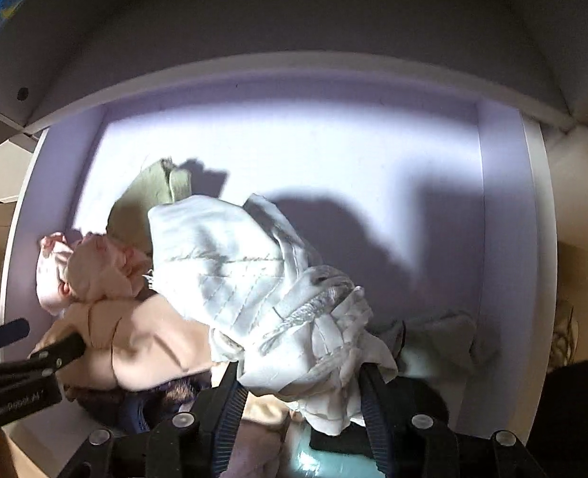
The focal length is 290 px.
What is the true 3D distance from the grey cloth @ (x=440, y=341) to the crumpled white cloth @ (x=255, y=279), in inches? Leave out the unit.
5.8
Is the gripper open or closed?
partly open, around some cloth
Estimate the distance that separates the point at (x=490, y=197) and the point at (x=496, y=156). Answer in inches. Leave out the unit.
1.4
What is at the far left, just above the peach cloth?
a bundled pink cloth
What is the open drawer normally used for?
storing things
